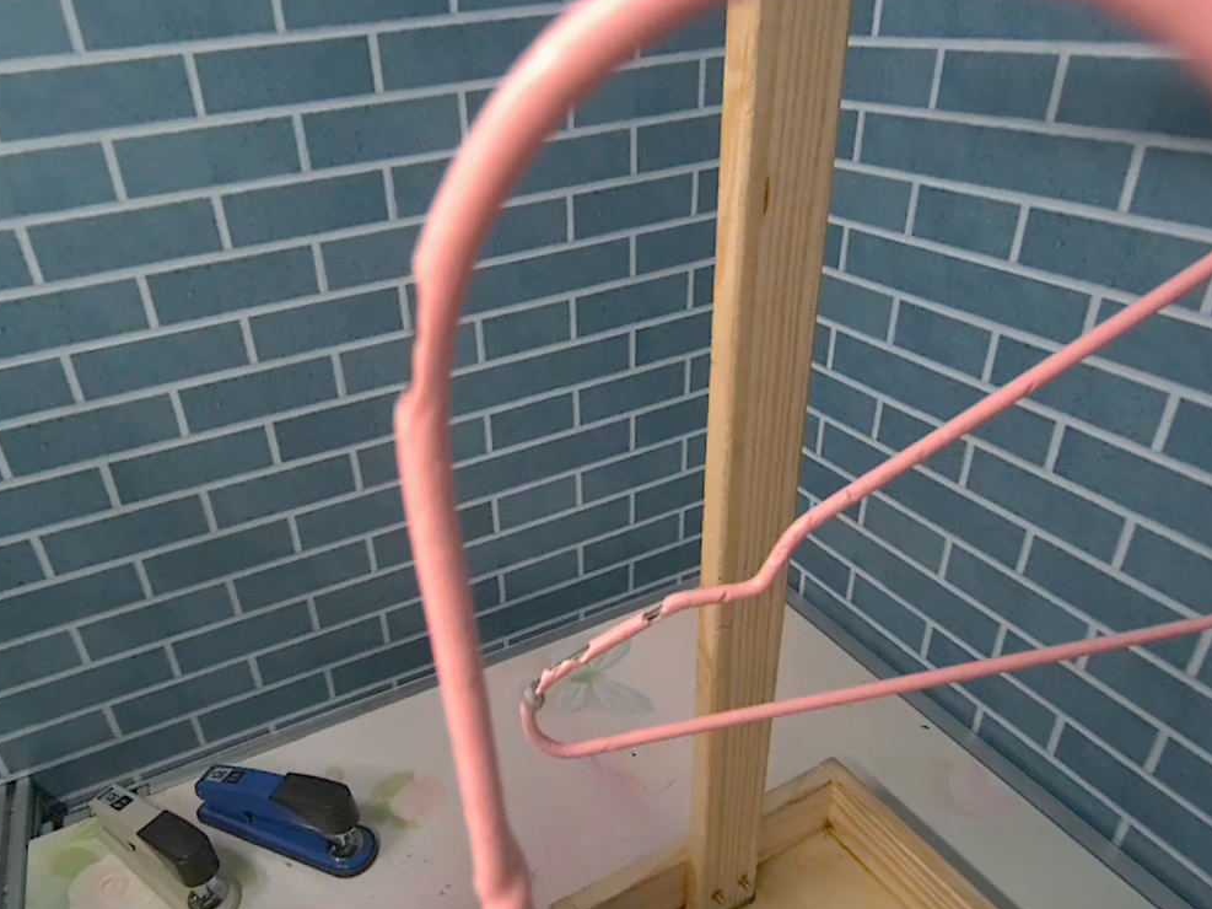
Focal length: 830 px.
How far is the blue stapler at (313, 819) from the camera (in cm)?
65.4
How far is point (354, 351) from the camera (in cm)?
67.4
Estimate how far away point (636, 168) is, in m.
0.709
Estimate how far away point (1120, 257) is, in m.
0.505
